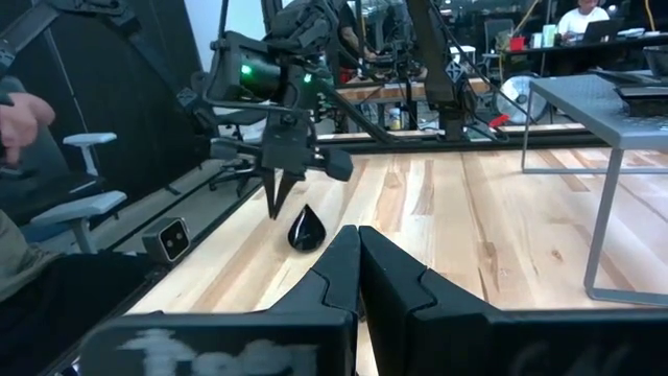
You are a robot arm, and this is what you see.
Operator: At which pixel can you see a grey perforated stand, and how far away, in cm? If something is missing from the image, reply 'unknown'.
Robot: (x=616, y=124), 27 cm
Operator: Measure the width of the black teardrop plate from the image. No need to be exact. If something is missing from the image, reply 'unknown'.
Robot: 5 cm
